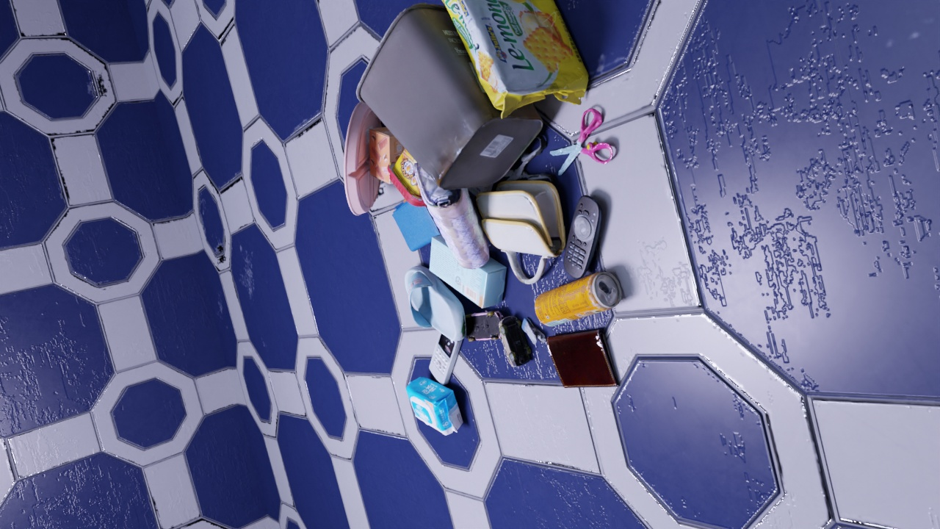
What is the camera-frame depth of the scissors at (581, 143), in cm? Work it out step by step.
Opposite edges: (557, 172), (616, 151)
Physical size across the line of sight ≈ 9.3 cm
Size in pixels = sqrt((616 - 557)^2 + (172 - 151)^2) = 63 px
Focal length ≈ 670 px
Depth = focal length * physical size / size in pixels = 670 * 9.3 / 63 = 98.9 cm
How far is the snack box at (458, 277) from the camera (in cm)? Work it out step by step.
Opposite edges: (429, 257), (504, 290)
Physical size across the line of sight ≈ 15.5 cm
Size in pixels = sqrt((504 - 429)^2 + (290 - 257)^2) = 82 px
Depth = focal length * physical size / size in pixels = 670 * 15.5 / 82 = 126.6 cm
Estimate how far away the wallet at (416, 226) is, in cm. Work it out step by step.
Opposite edges: (405, 202), (426, 246)
Physical size across the line of sight ≈ 10.0 cm
Size in pixels = sqrt((426 - 405)^2 + (246 - 202)^2) = 49 px
Depth = focal length * physical size / size in pixels = 670 * 10.0 / 49 = 136.7 cm
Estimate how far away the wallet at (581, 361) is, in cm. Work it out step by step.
Opposite edges: (547, 338), (616, 385)
Physical size across the line of sight ≈ 13.6 cm
Size in pixels = sqrt((616 - 547)^2 + (385 - 338)^2) = 83 px
Depth = focal length * physical size / size in pixels = 670 * 13.6 / 83 = 109.8 cm
